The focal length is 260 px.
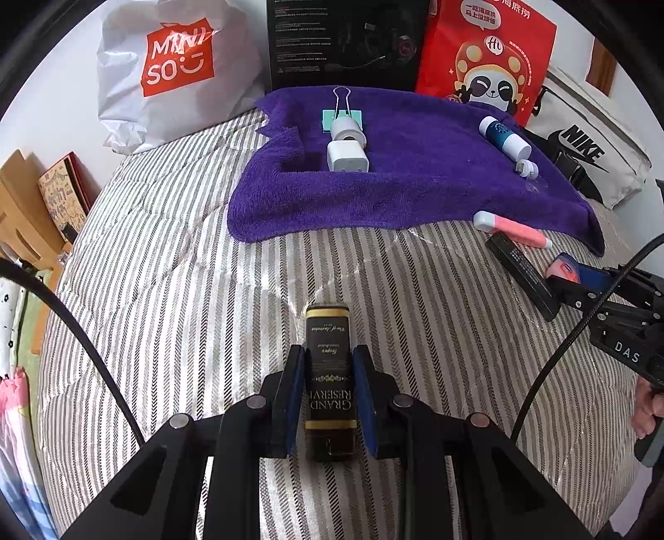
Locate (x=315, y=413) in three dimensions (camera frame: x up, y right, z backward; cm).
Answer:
(-5.7, -0.6, -10.5)

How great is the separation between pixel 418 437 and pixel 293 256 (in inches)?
4.88

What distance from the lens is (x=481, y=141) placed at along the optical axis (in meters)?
0.253

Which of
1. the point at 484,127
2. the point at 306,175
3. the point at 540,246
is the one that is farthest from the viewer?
the point at 484,127

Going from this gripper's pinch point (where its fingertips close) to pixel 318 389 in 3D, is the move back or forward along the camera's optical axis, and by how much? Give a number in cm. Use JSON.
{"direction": "back", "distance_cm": 2.0}

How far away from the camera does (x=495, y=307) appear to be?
141 mm

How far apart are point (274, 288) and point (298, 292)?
1.4 centimetres

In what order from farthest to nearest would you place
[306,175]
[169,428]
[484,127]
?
[484,127] > [306,175] > [169,428]

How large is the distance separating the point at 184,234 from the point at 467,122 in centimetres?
37.2

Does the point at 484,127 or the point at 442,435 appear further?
the point at 484,127

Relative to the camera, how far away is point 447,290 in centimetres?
14.7

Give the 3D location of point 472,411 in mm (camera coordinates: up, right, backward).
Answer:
(-66, 78, -110)

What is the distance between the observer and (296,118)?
216 mm

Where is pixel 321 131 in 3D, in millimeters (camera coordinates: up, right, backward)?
(163, -7, -230)

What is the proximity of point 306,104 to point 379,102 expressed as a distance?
9.2 centimetres

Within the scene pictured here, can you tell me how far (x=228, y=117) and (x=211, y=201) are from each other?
171 mm

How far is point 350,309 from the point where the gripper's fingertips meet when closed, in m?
0.028

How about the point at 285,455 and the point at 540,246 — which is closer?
the point at 285,455

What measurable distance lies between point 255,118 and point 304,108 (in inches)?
2.88

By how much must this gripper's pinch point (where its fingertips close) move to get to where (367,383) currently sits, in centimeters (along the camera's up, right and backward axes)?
(-0.1, 1.5, 4.0)

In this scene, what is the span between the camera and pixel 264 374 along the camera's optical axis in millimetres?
121

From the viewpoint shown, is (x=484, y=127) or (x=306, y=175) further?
(x=484, y=127)

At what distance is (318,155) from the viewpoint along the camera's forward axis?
205 mm

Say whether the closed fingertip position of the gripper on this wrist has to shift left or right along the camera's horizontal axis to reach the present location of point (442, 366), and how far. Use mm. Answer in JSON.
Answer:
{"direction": "right", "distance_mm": 62}

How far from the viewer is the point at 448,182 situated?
14.5 cm

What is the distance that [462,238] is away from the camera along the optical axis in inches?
6.61

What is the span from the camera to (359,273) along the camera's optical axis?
0.152 meters
